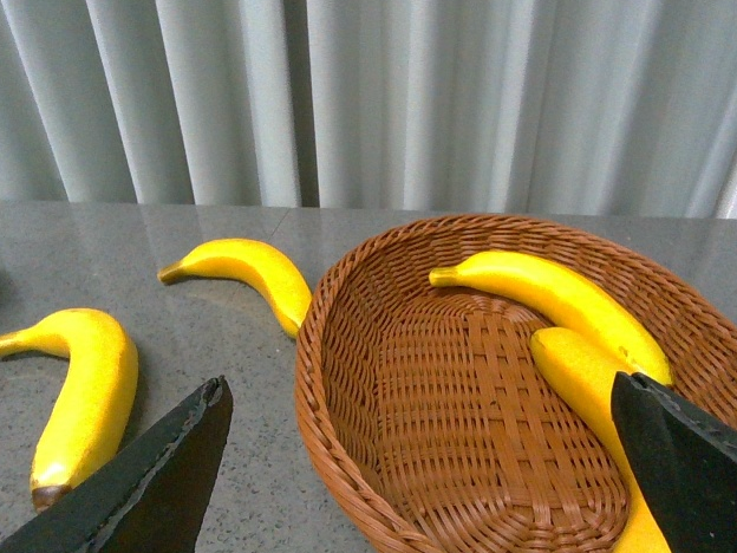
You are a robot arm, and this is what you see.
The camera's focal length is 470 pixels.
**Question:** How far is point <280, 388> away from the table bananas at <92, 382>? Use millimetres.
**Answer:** It's about 116 millimetres.

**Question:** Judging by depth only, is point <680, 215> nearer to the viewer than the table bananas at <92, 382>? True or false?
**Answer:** false

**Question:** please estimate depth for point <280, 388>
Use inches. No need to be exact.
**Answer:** That's 13 inches.

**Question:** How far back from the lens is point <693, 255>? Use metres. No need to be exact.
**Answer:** Estimated at 0.52 metres.

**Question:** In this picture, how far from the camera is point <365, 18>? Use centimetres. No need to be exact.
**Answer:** 55 centimetres or so.

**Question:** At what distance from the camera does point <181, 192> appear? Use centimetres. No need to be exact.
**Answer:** The camera is 67 centimetres from point <181, 192>.

